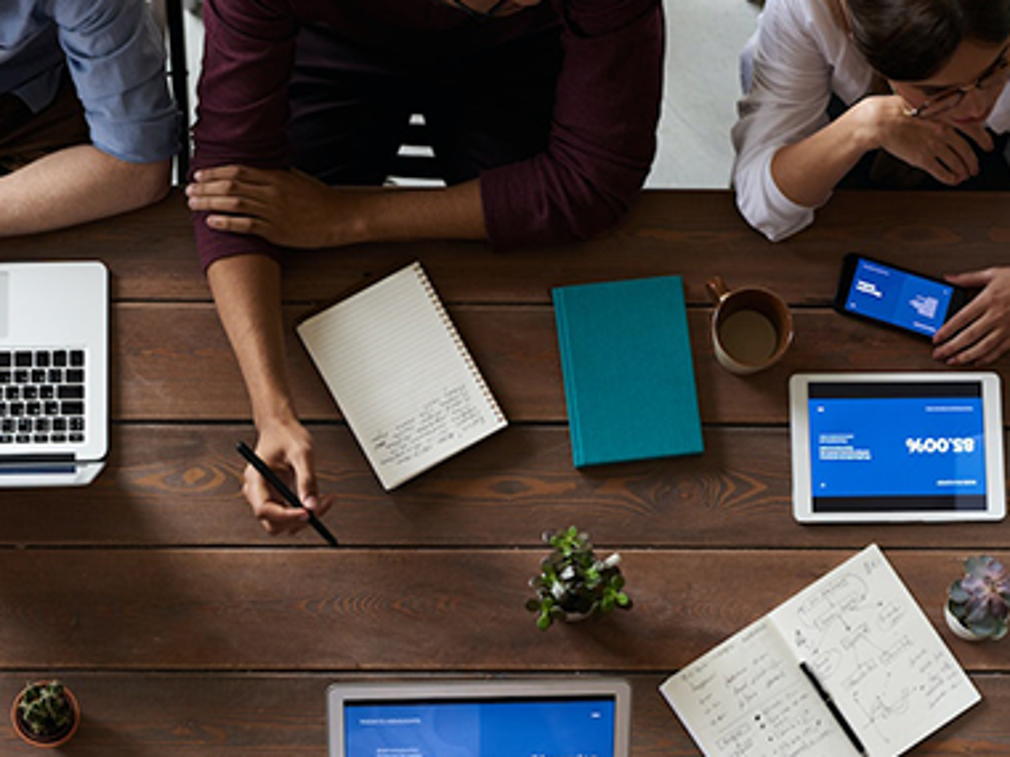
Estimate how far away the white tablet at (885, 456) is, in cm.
163.9
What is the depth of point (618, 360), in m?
1.64
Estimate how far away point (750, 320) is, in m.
1.65
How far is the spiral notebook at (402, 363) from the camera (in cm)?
163.7
